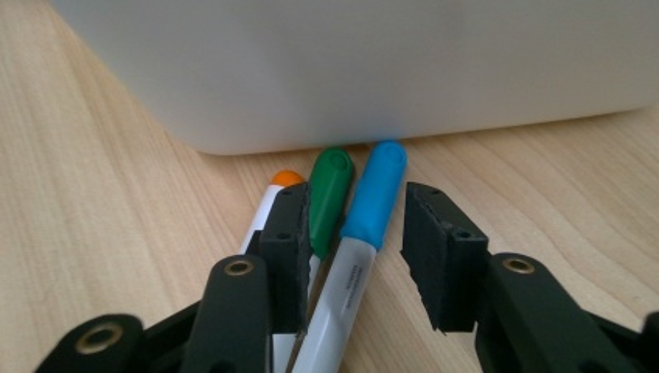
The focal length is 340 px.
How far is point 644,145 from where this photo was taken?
0.159m

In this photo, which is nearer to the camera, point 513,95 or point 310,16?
point 310,16

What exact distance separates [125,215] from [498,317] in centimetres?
14.8

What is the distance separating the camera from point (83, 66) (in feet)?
0.589

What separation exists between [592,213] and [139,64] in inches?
7.15

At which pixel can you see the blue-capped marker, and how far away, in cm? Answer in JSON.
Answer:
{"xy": [373, 204], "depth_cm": 13.2}

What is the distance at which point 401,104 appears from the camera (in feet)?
0.404

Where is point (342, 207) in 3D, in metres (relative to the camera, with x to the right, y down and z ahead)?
(0.006, 0.009, 0.147)

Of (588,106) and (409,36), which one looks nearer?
(409,36)

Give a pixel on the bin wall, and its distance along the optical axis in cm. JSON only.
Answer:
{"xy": [350, 70], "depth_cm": 10.3}

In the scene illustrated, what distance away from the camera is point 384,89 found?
0.372 feet

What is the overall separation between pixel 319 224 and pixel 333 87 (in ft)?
0.168

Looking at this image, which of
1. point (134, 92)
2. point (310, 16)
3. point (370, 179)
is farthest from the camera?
point (370, 179)

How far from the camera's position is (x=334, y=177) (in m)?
0.137

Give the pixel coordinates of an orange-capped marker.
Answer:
[286, 177]

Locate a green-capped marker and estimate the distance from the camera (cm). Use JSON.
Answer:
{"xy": [331, 190], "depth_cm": 13.5}

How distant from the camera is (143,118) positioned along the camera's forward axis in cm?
16.6

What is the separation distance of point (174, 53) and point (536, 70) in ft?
0.377

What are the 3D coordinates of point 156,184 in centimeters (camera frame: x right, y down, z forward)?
(-7.8, -0.1, 15.2)

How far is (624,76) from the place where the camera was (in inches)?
4.97

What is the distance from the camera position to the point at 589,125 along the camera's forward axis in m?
0.164
